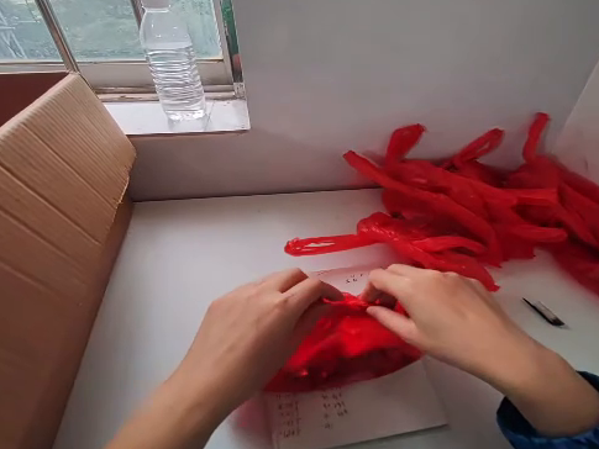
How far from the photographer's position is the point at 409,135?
22.86 inches

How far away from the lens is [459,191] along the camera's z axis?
50.5 centimetres

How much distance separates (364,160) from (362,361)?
0.325 m

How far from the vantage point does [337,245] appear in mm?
514

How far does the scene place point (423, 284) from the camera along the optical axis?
0.313 m

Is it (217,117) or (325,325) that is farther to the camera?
(217,117)

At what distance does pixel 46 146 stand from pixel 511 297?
21.12 inches

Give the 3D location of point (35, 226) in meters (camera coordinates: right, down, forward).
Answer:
(-0.197, -0.001, 0.322)

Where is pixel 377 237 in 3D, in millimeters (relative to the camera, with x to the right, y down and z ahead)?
(99, 20, 497)

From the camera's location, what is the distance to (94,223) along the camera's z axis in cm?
39.4

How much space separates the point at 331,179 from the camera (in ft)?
2.156

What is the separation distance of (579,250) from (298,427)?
416mm

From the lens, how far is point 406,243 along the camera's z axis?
0.466 m

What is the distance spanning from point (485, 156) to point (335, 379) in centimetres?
49.8

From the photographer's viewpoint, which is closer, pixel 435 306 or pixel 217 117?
pixel 435 306

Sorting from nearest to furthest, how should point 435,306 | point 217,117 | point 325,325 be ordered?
point 435,306 < point 325,325 < point 217,117

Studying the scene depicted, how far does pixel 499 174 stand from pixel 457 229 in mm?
191

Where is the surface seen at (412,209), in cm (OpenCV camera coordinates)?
(16.5, -2.7, 56.6)

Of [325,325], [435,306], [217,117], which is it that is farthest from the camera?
[217,117]

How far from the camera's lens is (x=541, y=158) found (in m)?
0.560

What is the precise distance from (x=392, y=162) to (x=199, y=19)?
0.478 metres

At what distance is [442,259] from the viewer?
0.450 meters
